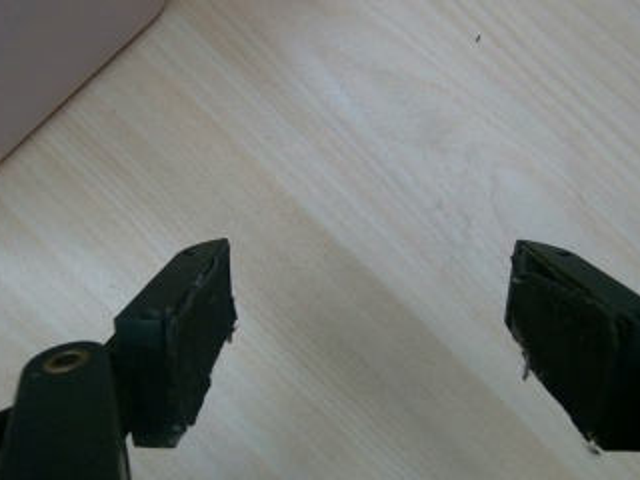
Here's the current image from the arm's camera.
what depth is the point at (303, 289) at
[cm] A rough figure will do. Approx. 17 centimetres.
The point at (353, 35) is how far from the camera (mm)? Approx. 184 millimetres.
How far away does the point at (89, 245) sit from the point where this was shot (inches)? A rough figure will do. Approx. 7 inches.
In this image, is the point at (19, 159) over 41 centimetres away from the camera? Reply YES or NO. NO.
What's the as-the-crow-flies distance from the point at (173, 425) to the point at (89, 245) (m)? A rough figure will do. Approx. 0.12 metres.
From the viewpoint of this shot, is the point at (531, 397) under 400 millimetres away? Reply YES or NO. YES.
